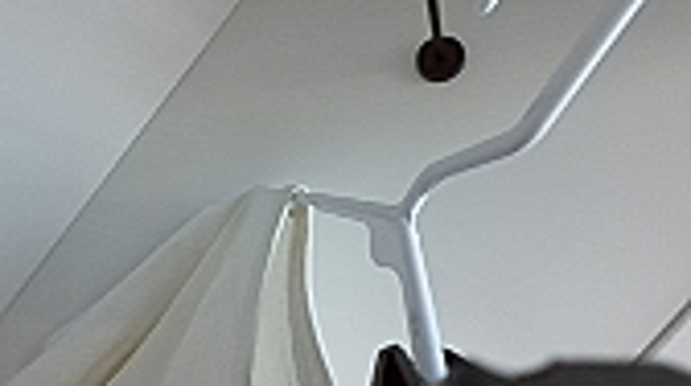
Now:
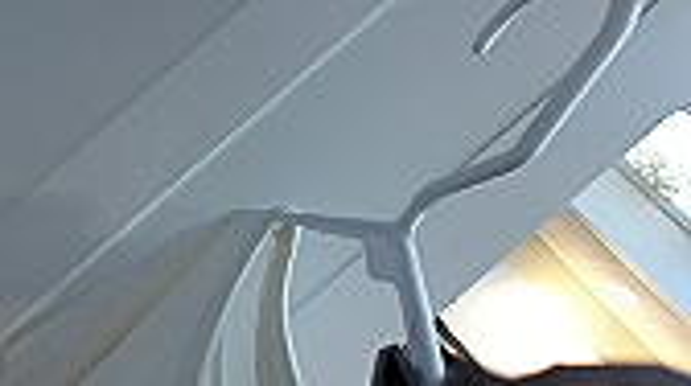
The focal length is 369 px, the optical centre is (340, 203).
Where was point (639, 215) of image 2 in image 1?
out of view
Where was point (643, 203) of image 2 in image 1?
out of view
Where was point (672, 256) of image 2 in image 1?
out of view
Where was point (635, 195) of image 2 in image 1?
out of view
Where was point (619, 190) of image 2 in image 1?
out of view
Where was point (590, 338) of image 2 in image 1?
out of view
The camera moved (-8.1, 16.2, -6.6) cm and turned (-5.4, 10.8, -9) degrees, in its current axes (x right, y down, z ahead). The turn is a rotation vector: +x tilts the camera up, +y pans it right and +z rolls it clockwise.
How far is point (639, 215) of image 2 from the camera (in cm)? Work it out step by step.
In image 1: out of view, so can't triangulate
Depth by eye ≈ 217.5 cm
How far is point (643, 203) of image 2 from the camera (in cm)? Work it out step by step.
In image 1: out of view, so can't triangulate
Depth by eye ≈ 217.5 cm
